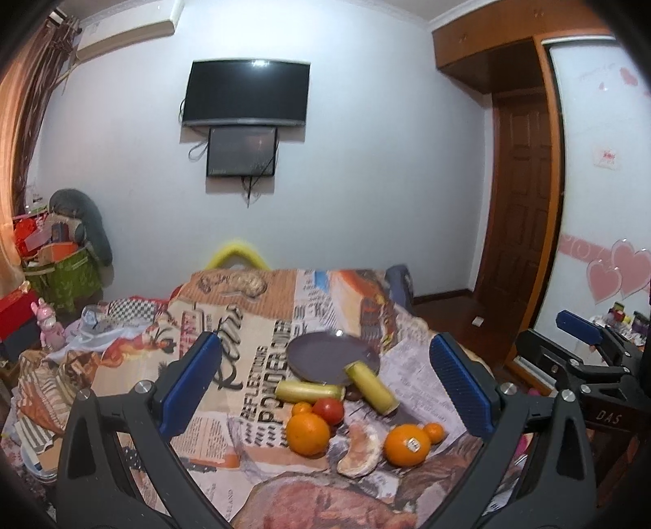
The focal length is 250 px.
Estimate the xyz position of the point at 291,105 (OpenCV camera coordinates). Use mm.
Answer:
(-199, -903, 1226)

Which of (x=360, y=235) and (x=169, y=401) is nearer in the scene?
(x=169, y=401)

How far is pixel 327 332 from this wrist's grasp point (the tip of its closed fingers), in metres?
0.462

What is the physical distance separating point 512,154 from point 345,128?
1.486 m

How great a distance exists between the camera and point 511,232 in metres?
1.702

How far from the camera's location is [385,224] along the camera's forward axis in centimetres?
172.2

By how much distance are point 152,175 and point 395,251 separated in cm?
173.0

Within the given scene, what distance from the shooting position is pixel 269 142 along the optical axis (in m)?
1.259

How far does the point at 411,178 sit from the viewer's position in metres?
1.680

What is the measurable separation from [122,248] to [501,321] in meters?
2.924

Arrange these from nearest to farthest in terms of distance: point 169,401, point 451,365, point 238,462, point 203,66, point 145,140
point 169,401 → point 451,365 → point 238,462 → point 203,66 → point 145,140

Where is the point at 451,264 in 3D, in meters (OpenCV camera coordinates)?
(1.138, 0.021, 2.067)

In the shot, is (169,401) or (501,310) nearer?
(169,401)

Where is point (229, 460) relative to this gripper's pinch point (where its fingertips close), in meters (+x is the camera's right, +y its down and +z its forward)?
(-0.127, 0.227, 0.105)

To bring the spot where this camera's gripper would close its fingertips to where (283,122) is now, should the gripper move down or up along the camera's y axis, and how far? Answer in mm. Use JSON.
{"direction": "up", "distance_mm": 825}

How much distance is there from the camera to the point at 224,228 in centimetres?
140.0

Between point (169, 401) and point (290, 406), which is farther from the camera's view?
point (290, 406)

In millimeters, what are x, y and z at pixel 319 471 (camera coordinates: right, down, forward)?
(-8, 265, 235)

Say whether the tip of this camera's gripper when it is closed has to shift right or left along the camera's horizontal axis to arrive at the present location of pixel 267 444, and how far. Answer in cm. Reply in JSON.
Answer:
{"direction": "left", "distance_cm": 8.2}

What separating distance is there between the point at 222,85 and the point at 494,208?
2.309 m

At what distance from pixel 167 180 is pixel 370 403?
4.870ft

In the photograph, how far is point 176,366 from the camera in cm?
7.9

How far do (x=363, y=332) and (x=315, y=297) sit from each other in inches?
7.73

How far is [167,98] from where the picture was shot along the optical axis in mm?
1030

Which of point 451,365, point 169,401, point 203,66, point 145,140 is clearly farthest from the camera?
point 145,140

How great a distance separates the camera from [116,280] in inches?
48.45

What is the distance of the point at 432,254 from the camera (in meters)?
1.950
